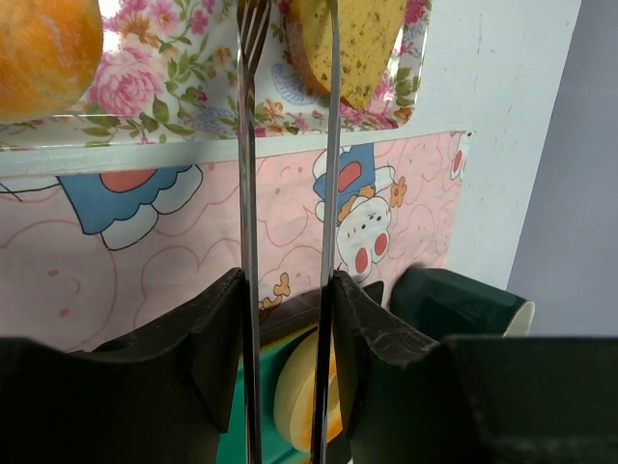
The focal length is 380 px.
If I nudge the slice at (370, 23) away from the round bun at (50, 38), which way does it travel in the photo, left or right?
right
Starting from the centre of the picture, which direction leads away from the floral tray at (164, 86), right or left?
right
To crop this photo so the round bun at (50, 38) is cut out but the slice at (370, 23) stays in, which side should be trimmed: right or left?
left
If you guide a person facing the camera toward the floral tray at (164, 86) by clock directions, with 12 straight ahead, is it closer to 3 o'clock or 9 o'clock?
3 o'clock
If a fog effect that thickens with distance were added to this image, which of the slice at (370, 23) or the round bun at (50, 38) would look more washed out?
the slice
